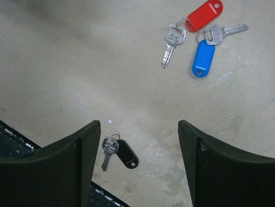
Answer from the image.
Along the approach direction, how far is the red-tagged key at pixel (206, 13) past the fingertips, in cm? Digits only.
13.3
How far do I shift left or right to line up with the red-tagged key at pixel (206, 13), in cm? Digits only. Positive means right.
8.2
